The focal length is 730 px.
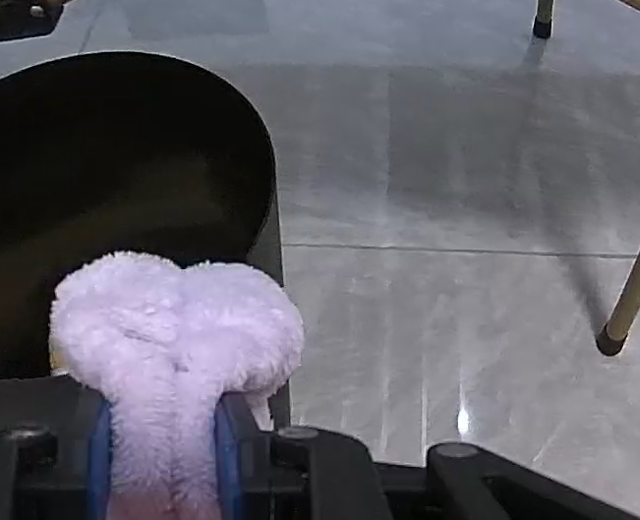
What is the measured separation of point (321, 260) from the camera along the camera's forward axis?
64.4 centimetres

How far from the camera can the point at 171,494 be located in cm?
11.4

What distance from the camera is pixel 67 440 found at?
0.323 ft

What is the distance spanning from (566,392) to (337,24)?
20.39 inches

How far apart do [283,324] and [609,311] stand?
53.2 centimetres

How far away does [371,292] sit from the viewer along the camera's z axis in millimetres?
622

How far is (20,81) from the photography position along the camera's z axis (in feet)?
1.280

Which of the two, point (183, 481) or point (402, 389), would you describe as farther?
point (402, 389)

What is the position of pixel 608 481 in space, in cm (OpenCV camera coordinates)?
(22.6, 16.6, 51.1)

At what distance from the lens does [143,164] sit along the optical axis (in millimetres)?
458

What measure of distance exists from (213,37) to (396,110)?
25.4 centimetres

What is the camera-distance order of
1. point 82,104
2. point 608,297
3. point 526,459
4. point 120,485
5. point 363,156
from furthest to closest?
point 363,156
point 608,297
point 526,459
point 82,104
point 120,485

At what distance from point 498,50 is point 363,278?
359 millimetres

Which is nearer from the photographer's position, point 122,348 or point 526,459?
point 122,348

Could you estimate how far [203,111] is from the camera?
0.401m

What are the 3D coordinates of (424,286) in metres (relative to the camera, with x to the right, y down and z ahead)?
(0.090, 0.023, 0.625)

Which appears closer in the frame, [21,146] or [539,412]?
[21,146]

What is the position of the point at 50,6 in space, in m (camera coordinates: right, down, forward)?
(-0.145, -0.141, 0.367)

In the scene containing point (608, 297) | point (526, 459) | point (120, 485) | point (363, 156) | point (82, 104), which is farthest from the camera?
point (363, 156)

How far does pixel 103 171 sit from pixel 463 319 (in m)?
0.317

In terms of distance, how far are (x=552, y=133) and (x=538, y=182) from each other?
7.3 centimetres

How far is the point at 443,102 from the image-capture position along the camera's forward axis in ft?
2.498

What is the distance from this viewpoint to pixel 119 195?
47.8cm
